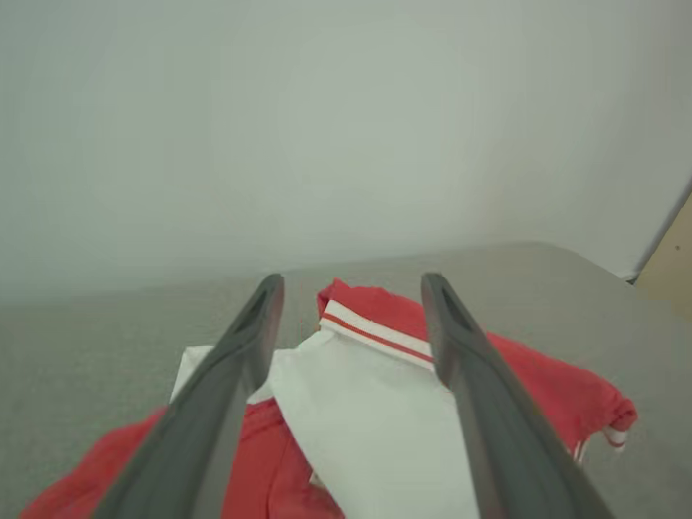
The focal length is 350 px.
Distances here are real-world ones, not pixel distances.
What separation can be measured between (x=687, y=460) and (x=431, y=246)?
0.481m

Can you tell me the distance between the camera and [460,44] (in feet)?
1.691

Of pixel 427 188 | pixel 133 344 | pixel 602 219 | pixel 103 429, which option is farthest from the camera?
pixel 602 219

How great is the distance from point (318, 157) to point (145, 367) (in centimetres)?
36.5

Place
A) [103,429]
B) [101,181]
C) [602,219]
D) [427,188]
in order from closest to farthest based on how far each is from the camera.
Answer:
[103,429] → [101,181] → [427,188] → [602,219]

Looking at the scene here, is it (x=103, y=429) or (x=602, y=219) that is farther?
(x=602, y=219)

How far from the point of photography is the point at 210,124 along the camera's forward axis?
43.1 centimetres

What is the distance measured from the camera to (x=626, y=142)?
799mm

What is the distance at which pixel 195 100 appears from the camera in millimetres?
412

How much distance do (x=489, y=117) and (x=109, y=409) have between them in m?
0.647

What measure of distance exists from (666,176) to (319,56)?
1.070 metres

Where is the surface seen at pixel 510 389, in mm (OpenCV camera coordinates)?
(32, 25, 66)

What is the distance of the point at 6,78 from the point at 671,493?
674mm

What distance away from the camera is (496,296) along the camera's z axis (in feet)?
1.355

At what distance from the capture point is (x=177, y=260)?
19.36 inches

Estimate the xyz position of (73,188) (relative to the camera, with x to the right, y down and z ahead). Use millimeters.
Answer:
(-315, -83, 400)

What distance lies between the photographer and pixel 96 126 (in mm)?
382

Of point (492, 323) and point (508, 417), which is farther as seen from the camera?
point (492, 323)

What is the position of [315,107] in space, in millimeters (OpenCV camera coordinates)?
(-41, -202, 473)

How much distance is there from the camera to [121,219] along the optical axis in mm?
437

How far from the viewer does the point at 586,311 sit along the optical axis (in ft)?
1.385

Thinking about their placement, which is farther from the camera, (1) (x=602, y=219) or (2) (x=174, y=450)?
(1) (x=602, y=219)

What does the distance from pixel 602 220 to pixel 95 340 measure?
3.648 feet
